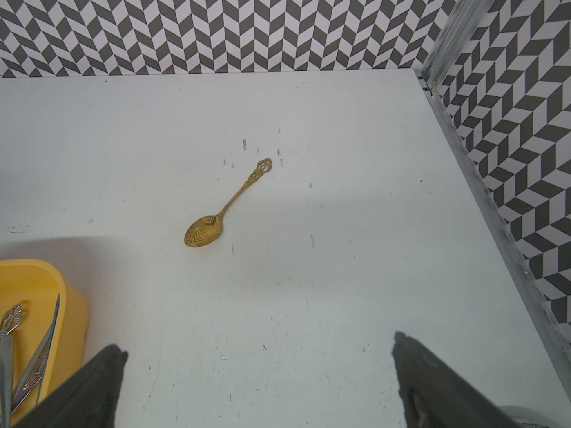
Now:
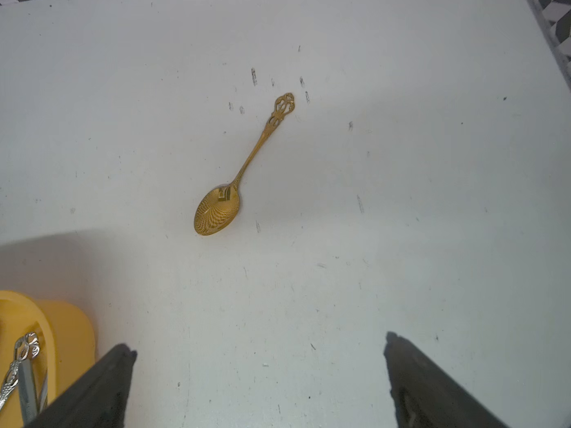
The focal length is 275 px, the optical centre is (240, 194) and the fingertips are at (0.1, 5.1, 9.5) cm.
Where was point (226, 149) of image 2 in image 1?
[217, 190]
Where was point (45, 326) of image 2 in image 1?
[63, 291]
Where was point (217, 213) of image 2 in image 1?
[203, 233]
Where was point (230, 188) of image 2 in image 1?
[216, 218]
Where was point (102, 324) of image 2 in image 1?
[96, 311]
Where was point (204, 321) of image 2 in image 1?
[180, 317]
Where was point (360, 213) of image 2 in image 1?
[312, 248]
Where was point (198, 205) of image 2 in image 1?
[190, 225]
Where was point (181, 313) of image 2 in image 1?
[163, 309]
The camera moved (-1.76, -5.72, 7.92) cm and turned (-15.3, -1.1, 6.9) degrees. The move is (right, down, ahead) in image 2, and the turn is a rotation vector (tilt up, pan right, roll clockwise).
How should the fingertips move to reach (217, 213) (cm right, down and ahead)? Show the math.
Match in image 1: (203, 233)
Lens distortion: small
Without the rotation = (203, 233) rotated by (15.3, 1.1, -6.9) degrees = (209, 163)
Shift in y = 163 - 213 = -50 px
Pixels from centre = 163 - 194 = -31 px
Depth = (focal length * move down - pixels from centre * move ahead) / shift = (275 * (-5.72) - (-31) * 7.92) / (-50) = (-1573 - (-245.52)) / (-50) = -1327.48 / (-50) = 26.5 cm
Right of the camera = (x - centre x) * depth / focal length = (217 - 240) * 26.5 / 275 = -2.2 cm
Down from the camera = (y - centre y) * depth / focal length = (213 - 194) * 26.5 / 275 = 1.8 cm
From the fingertips = (right, down, depth) - fingertips = (-2.2, 1.8, 26.5) - (0.1, 5.1, 9.5) = (-2.3, -3.3, 17.0) cm
Between the fingers? no
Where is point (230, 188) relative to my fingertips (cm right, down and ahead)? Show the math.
Match in image 1: (216, 218)
Lens distortion: small, but non-square pixels can throw off triangulation
Estimated depth: about 26.8 cm
Right of the camera = (x - centre x) * depth / focal length = (230 - 240) * 26.8 / 275 = -1.0 cm
Down from the camera = (y - centre y) * depth / focal length = (188 - 194) * 26.8 / 275 = -0.6 cm
From the fingertips = (right, down, depth) - fingertips = (-1.0, -0.6, 26.8) - (0.1, 5.1, 9.5) = (-1.1, -5.7, 17.3) cm
Between the fingers? no
